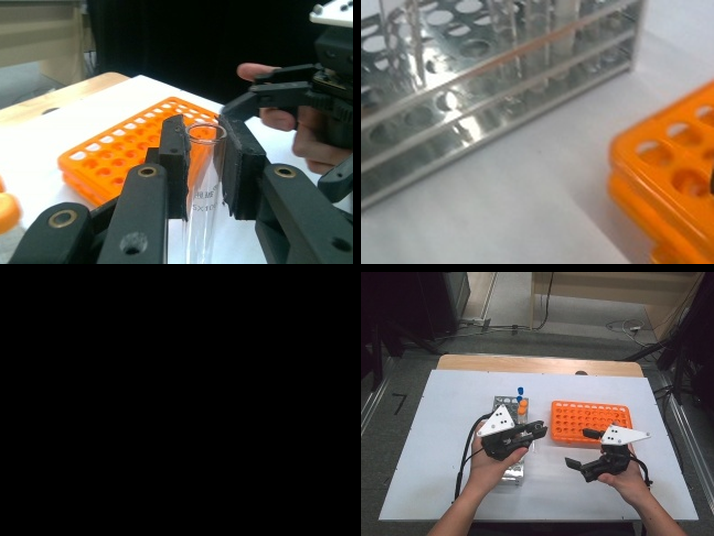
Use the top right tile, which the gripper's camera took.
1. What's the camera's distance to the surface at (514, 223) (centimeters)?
About 23.6cm.
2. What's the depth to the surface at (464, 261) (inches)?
About 8.7in.
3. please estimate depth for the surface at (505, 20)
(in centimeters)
About 25.2cm.
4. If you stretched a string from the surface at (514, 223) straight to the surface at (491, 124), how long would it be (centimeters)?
About 7.2cm.
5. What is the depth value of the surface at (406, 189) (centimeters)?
About 25.2cm.
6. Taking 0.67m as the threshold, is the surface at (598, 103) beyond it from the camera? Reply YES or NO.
NO.
